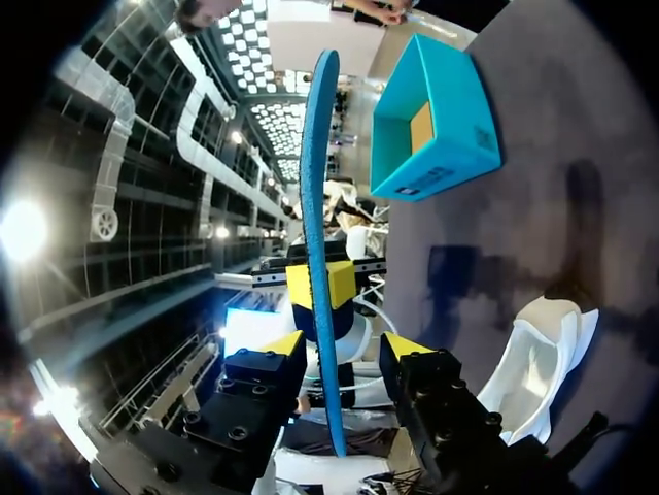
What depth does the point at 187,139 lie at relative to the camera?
3591mm

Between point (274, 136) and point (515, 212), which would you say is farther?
point (274, 136)

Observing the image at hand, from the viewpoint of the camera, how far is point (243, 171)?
6665mm

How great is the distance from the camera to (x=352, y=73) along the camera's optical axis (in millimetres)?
4197

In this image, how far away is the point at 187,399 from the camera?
337.9 cm

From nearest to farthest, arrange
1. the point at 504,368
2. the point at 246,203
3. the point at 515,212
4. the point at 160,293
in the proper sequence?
the point at 504,368
the point at 515,212
the point at 160,293
the point at 246,203

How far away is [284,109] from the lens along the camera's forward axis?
18.784 ft

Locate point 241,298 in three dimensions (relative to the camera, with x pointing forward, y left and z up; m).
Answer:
(6.405, 3.340, -1.457)

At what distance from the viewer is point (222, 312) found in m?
6.082

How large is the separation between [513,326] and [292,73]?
6733mm

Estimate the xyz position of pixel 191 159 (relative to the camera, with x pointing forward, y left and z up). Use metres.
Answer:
(3.936, 3.718, 2.289)

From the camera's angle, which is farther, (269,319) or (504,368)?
(269,319)

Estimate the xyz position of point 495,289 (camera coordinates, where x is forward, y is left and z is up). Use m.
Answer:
(0.293, -0.251, -0.059)

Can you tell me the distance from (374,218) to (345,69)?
173.25 inches

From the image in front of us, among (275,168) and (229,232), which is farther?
(275,168)

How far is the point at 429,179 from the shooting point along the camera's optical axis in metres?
0.408

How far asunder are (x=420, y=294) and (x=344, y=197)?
2099 millimetres

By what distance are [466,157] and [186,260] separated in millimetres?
6457

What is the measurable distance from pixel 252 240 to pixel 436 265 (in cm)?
766.7

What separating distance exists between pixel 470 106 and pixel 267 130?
26.369 feet

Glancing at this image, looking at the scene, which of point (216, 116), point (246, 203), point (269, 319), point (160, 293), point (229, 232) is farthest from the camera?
point (246, 203)

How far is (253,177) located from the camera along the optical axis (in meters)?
7.119

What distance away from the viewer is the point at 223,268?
6362mm
